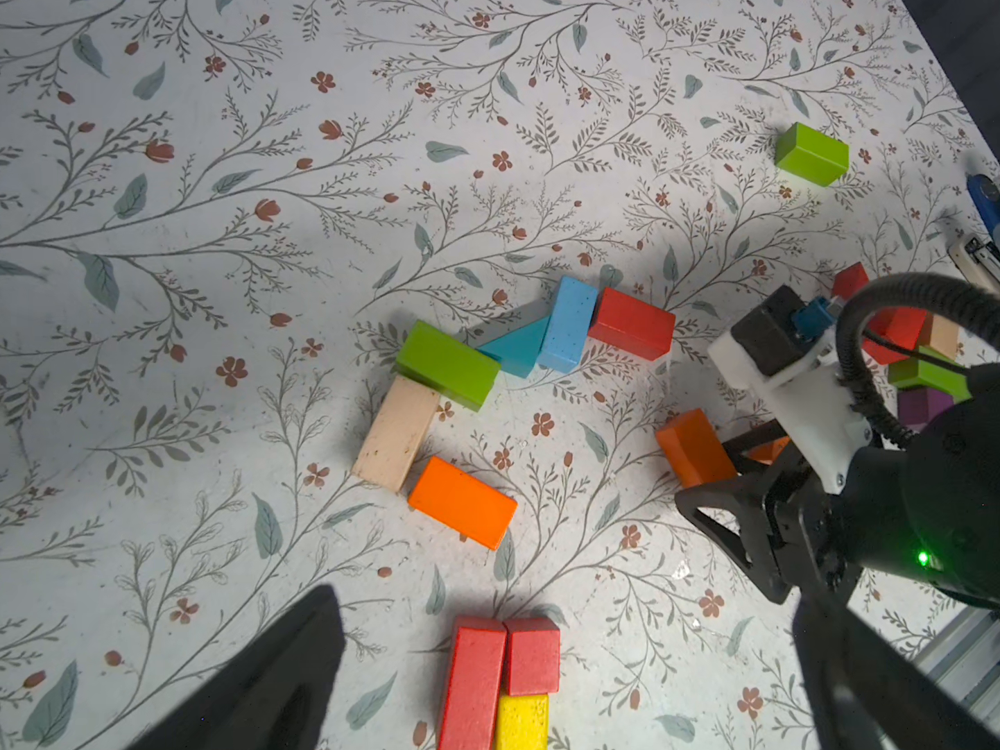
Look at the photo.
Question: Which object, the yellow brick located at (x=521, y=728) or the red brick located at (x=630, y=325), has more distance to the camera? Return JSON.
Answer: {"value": "red brick"}

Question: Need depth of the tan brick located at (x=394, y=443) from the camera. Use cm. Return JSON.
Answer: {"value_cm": 27.2}

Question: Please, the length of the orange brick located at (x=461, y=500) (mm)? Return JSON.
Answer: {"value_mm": 58}

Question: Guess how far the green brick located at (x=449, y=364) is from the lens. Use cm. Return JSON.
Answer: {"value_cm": 29.1}

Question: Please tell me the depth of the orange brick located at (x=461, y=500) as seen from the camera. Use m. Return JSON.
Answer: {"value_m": 0.273}

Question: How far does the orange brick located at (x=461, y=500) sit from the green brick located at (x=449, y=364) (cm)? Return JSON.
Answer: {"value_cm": 7.7}

